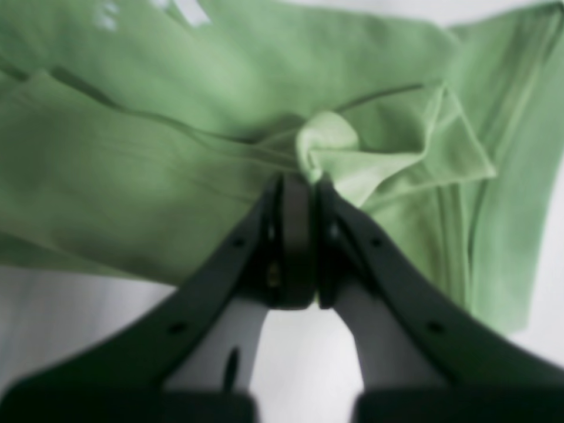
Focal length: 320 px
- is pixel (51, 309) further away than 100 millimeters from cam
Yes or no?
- yes
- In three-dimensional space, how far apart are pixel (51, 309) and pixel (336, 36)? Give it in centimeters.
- about 19.5 centimeters
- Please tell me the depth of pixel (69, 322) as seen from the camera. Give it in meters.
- about 0.169 meters
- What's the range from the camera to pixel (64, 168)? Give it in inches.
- about 5.4 inches
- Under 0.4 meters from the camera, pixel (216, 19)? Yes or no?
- yes
